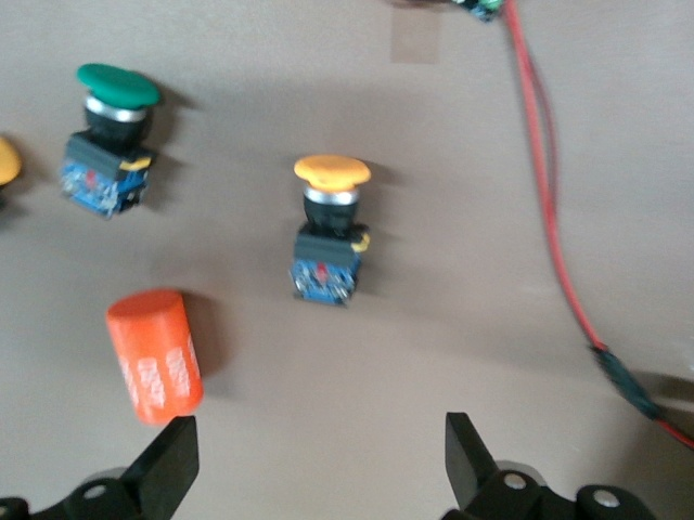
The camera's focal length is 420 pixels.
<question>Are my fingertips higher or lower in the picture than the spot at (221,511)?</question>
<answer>Higher</answer>
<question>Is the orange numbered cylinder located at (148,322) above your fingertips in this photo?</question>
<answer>Yes</answer>
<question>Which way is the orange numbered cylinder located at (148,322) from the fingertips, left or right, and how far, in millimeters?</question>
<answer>Left by 115 millimeters</answer>
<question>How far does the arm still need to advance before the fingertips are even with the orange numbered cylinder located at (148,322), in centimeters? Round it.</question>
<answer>10 centimeters</answer>
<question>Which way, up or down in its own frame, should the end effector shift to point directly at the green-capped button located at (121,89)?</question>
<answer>Up</answer>
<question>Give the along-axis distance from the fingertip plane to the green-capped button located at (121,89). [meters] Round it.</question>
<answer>0.07 meters</answer>
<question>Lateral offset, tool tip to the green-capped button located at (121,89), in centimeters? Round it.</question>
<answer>Left by 11 centimeters</answer>
